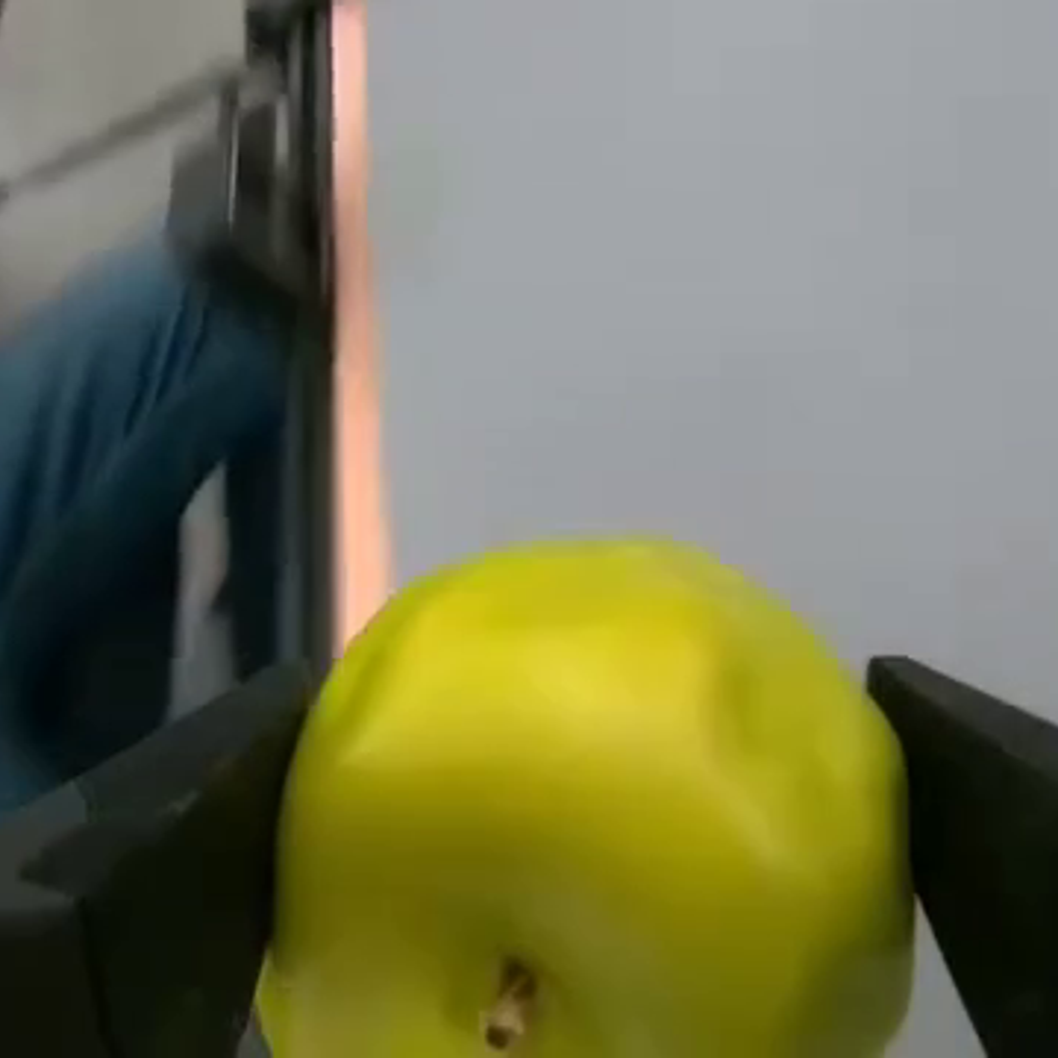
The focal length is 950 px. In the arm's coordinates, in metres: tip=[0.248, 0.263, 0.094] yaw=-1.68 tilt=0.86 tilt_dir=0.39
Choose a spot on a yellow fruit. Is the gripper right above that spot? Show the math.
Yellow fruit: at (592, 777)
Where the gripper would land: (579, 695)
Offset right in the picture ≈ 0.012 m
Offset up in the picture ≈ -0.012 m
Picture right, in the arm's axes = (cos(yaw), sin(yaw)) = (cos(-1.68), sin(-1.68)) = (-0.109, -0.994)
Picture up, in the arm's axes = (-sin(yaw), cos(yaw)) = (0.994, -0.109)
Move = offset right × picture right + offset up × picture up = 0.012 × (-0.109, -0.994) + (-0.012) × (0.994, -0.109) = (-0.013, -0.011) m
New position = tip + move = (0.248, 0.263) + (-0.013, -0.011) = (0.235, 0.252) m
Length of the move = √((-0.013)² + (-0.011)²) = 0.017 m
Lined up (within 0.02 m)? 0.017 < 0.02, so yes
